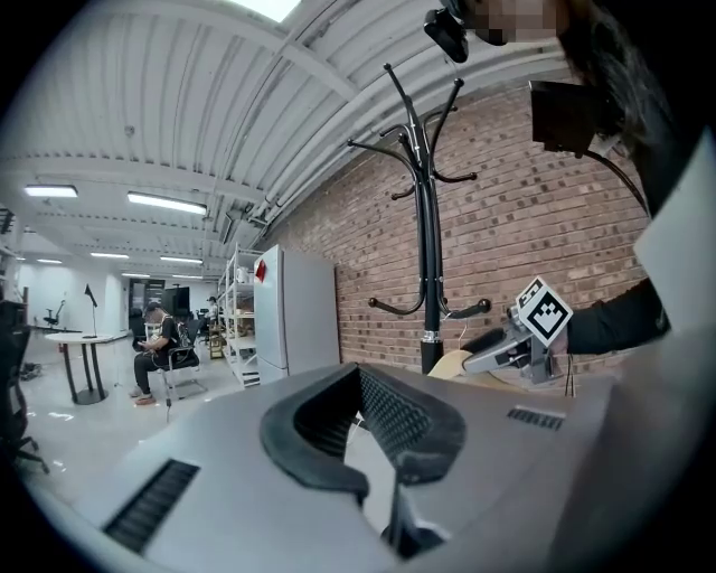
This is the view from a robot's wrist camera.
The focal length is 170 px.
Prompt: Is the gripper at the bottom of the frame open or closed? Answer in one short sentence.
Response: The gripper is open, with a gap between its two fingers.

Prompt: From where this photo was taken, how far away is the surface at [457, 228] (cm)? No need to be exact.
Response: ~90 cm

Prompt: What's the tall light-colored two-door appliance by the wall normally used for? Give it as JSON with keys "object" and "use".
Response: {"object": "refrigerator", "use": "keeping food and drinks cold"}

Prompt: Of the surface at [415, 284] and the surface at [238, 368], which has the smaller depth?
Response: The surface at [415, 284]

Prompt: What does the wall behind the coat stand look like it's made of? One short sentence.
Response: It looks like it's made of brick.

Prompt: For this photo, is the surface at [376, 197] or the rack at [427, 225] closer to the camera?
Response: The rack at [427, 225]

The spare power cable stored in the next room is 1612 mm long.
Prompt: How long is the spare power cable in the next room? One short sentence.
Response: The spare power cable is 1612 mm long.

